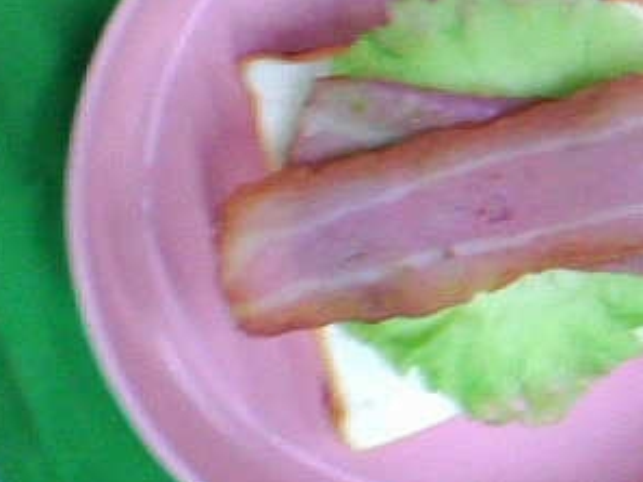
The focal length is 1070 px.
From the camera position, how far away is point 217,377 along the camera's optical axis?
0.962 ft

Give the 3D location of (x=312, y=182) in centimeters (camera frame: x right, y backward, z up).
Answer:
(-0.2, -26.5, 1.4)

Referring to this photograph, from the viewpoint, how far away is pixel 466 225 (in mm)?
275

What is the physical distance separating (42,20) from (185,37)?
1.52 inches

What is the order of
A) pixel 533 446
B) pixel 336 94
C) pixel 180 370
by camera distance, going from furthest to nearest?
pixel 533 446
pixel 180 370
pixel 336 94

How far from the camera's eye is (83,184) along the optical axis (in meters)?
0.259

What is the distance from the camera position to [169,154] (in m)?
0.282

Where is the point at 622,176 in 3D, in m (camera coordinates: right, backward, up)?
(0.078, -0.278, 0.017)

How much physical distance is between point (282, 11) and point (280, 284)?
73mm

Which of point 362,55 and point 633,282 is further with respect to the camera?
point 633,282

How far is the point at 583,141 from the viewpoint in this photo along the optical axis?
0.900 ft

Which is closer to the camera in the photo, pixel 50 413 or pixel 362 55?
pixel 362 55

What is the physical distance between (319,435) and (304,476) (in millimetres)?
12

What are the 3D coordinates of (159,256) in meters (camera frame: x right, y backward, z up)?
(-0.043, -0.284, -0.004)

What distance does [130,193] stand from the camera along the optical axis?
275 mm

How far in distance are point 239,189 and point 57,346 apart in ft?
0.235

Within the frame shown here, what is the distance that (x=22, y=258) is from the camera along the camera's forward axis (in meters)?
0.287

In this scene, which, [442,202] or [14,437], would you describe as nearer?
[442,202]

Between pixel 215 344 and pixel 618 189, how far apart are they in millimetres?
114

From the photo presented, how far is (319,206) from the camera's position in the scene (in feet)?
0.874

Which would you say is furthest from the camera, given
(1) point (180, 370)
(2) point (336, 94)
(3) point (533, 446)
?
(3) point (533, 446)

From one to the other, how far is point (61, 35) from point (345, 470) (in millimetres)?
141

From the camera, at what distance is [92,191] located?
0.262 metres
